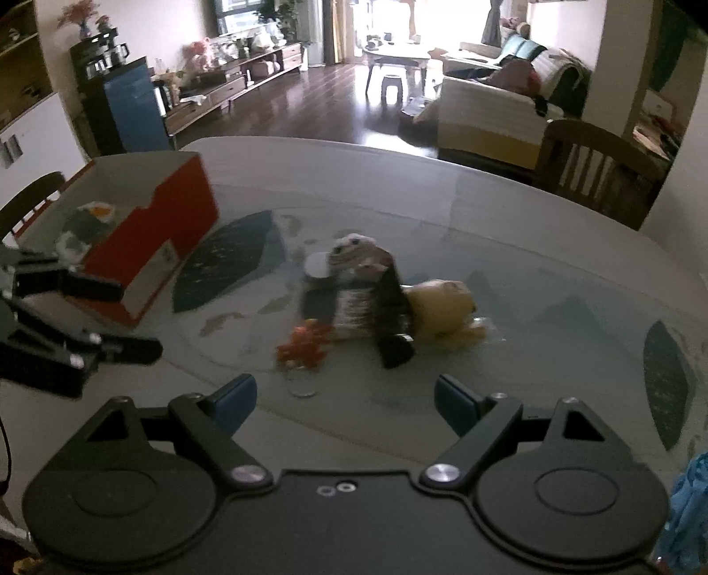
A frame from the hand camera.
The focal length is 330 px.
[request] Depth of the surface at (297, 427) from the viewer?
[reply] Depth: 26 cm.
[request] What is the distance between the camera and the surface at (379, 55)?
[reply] 248 cm, roughly.
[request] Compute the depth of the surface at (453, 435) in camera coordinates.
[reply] The camera is 25 cm from the surface at (453, 435).
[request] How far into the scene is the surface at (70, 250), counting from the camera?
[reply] It's about 36 cm away.
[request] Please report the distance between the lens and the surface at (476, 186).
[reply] Roughly 47 cm.
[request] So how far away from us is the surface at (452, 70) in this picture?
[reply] I'd say 191 cm.
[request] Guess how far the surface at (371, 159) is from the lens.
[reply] That's 52 cm.
